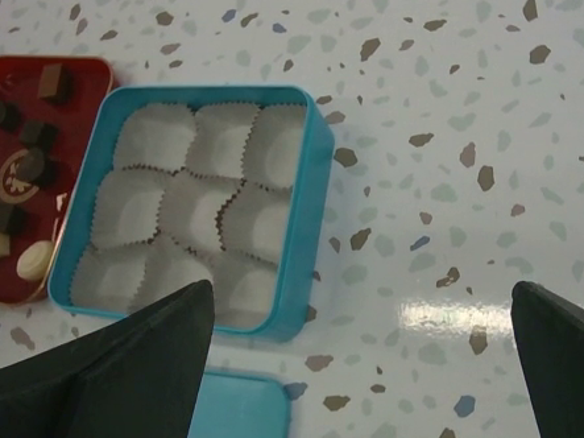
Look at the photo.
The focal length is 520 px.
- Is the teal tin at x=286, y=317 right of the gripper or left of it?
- Left.
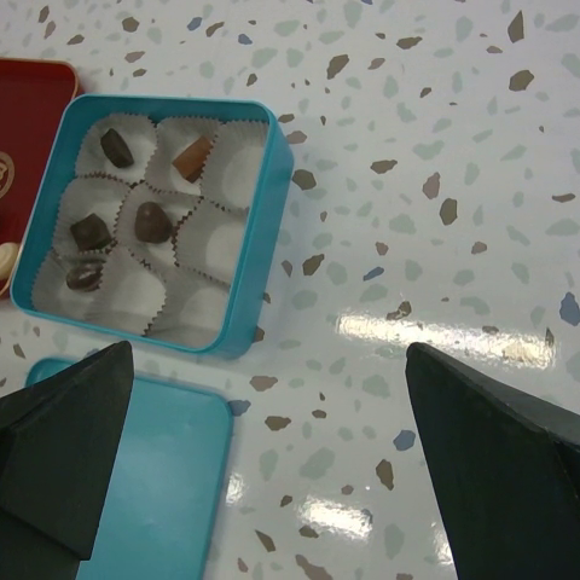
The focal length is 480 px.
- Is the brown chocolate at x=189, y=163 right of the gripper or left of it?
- Left.
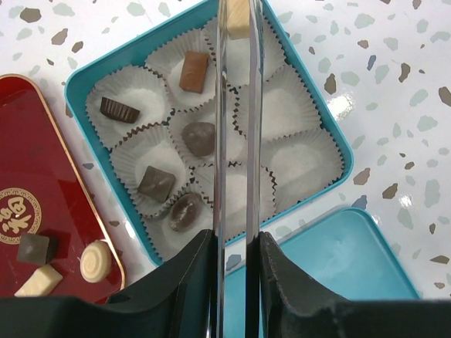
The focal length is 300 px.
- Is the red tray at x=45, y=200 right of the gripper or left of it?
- Left.
